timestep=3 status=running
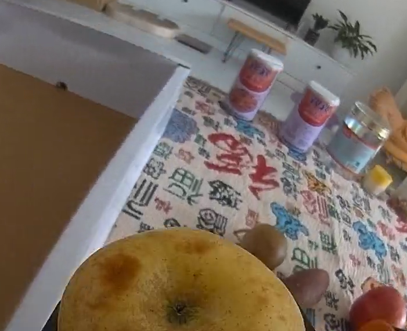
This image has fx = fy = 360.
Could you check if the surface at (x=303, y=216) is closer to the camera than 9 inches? nope
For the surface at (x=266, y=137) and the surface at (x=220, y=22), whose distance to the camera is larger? surface at (x=220, y=22)
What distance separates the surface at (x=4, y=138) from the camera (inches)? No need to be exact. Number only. 14
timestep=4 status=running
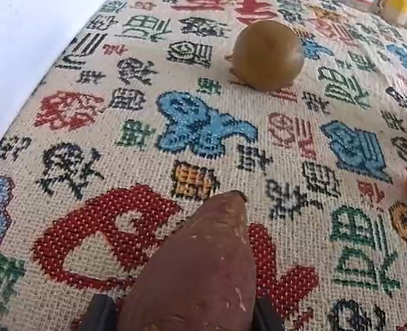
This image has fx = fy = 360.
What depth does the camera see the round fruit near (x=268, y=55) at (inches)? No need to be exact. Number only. 9
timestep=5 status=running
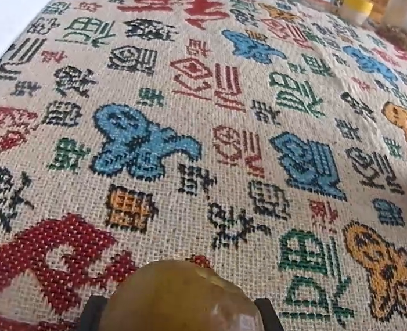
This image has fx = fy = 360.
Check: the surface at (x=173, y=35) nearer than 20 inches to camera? yep
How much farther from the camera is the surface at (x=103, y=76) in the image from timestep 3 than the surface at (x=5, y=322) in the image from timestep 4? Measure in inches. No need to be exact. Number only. 14
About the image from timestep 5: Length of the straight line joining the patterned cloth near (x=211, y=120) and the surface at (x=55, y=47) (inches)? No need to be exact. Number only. 5
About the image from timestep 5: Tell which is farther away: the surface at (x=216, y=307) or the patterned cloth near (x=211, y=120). patterned cloth near (x=211, y=120)
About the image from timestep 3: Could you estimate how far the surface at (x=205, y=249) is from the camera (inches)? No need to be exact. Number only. 3
